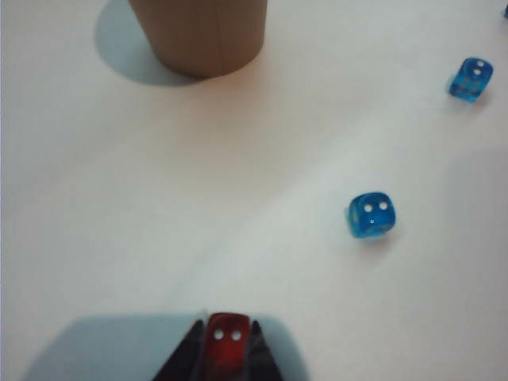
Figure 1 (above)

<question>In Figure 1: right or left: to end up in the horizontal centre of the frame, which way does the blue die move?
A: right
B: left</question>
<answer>B</answer>
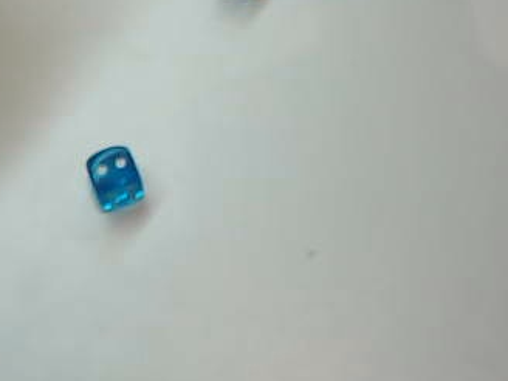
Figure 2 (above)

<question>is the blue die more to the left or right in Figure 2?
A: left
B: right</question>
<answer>A</answer>
